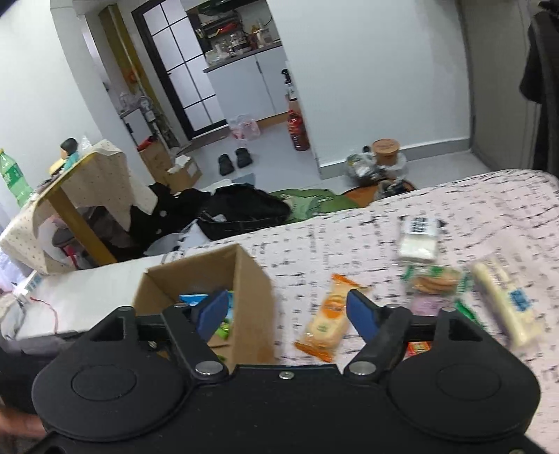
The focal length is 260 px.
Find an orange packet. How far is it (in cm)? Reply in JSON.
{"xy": [328, 318], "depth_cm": 27.8}
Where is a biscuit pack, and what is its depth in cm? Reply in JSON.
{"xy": [435, 281], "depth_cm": 24.4}
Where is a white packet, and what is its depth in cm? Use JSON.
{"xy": [419, 238], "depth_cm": 30.6}
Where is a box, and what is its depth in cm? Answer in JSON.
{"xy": [252, 297], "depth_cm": 26.6}
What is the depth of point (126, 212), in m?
1.099
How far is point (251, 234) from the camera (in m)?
0.464
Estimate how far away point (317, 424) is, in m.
0.039
